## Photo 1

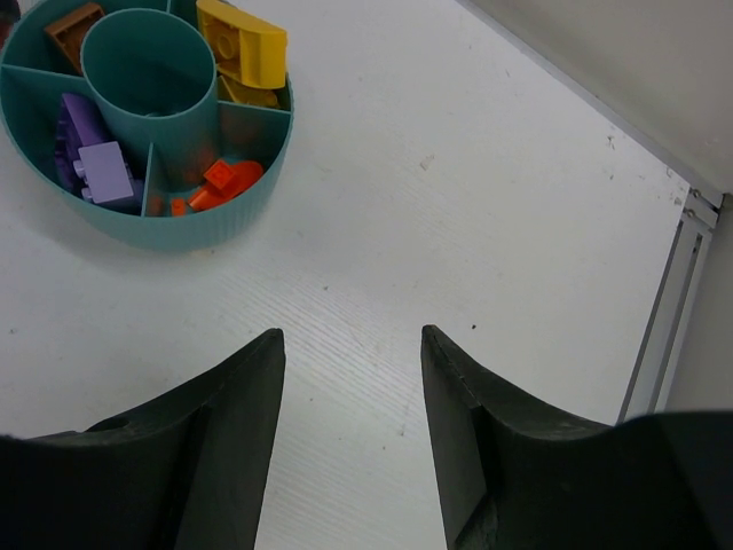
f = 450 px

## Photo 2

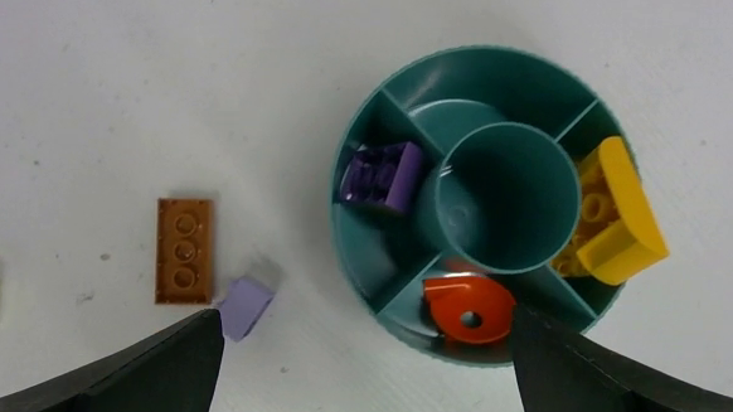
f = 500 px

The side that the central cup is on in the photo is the right.
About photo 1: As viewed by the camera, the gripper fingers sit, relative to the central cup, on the right.
